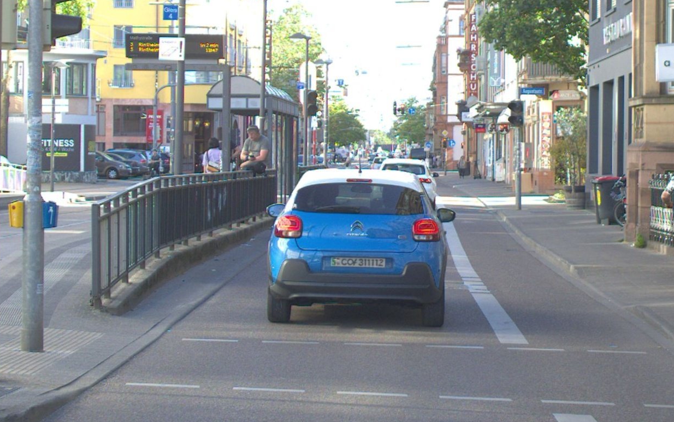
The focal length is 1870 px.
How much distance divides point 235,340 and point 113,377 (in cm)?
324

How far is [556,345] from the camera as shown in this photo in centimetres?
1575

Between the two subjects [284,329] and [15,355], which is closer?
[15,355]

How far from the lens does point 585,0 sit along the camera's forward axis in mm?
59677

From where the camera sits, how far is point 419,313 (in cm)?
1851

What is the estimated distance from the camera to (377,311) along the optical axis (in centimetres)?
1877

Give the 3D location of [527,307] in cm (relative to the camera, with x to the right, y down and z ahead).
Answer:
(202, 102, 1978)

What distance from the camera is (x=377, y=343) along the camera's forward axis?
15345mm

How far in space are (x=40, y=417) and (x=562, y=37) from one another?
169 ft

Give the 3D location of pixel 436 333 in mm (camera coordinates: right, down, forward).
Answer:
(862, 1060, 16268)

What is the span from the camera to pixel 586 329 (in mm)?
17175

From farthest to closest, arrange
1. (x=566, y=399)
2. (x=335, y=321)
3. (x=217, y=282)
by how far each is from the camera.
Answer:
(x=217, y=282)
(x=335, y=321)
(x=566, y=399)

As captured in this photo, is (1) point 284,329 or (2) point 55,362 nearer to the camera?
(2) point 55,362

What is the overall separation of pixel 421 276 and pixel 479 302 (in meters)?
3.80

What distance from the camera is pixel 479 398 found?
11727 millimetres

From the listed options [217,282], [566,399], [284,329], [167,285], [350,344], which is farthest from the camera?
[217,282]

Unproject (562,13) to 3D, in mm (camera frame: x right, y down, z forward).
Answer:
(7256, -6277, 59874)

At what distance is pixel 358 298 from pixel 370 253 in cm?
59

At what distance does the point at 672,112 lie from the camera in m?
32.1

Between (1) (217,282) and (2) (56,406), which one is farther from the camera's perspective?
(1) (217,282)

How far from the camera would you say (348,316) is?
18.1 metres

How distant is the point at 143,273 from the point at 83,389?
26.6 feet

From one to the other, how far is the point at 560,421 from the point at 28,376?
10.1ft
